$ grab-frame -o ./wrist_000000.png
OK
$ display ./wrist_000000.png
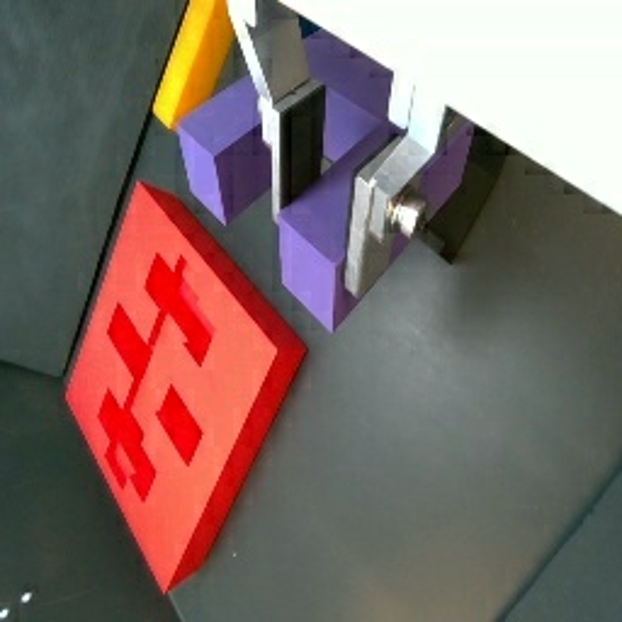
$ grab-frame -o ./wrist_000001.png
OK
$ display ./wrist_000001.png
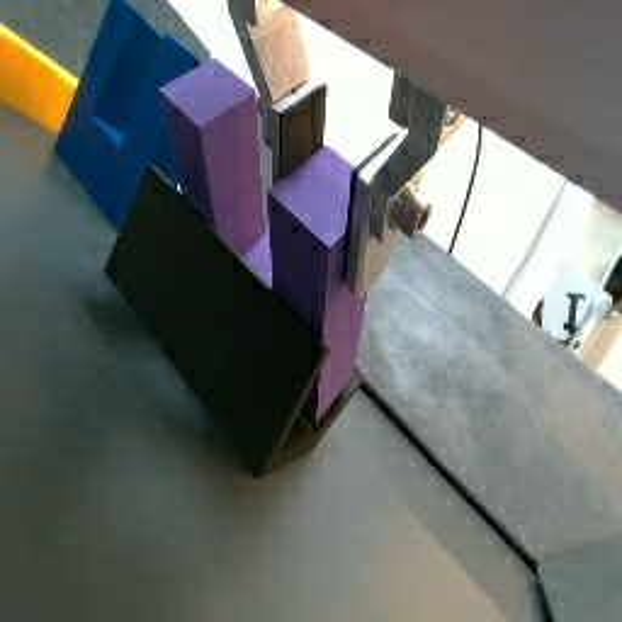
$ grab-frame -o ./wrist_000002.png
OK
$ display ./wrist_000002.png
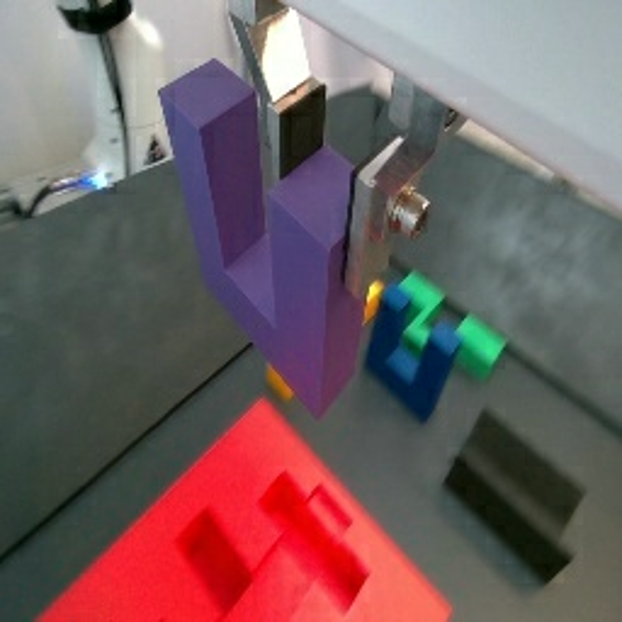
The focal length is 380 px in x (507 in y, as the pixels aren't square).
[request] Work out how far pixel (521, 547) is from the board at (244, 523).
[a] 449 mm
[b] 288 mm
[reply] [b]
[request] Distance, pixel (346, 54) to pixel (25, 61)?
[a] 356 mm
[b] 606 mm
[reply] [b]
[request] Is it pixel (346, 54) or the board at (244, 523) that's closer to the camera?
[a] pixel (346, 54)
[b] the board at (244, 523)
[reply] [b]
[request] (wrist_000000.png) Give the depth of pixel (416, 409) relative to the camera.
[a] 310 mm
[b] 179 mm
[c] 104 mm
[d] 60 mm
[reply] [a]
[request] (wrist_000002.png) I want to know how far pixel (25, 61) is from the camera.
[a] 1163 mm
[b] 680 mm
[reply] [b]
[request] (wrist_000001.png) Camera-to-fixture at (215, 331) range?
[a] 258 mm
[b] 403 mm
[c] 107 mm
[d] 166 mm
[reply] [d]
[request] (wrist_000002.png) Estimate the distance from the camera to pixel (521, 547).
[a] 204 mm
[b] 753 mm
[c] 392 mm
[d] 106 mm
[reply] [c]
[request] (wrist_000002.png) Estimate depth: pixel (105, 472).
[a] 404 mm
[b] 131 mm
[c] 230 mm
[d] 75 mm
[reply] [a]
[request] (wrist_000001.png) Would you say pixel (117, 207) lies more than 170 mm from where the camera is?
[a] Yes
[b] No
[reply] [a]
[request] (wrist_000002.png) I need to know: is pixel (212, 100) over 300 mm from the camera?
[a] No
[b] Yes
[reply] [a]
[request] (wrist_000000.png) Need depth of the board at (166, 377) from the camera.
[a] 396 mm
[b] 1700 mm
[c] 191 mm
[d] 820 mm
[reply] [a]
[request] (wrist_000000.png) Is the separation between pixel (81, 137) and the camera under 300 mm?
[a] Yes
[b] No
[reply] [b]
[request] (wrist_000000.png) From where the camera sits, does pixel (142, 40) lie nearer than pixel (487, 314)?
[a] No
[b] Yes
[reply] [a]
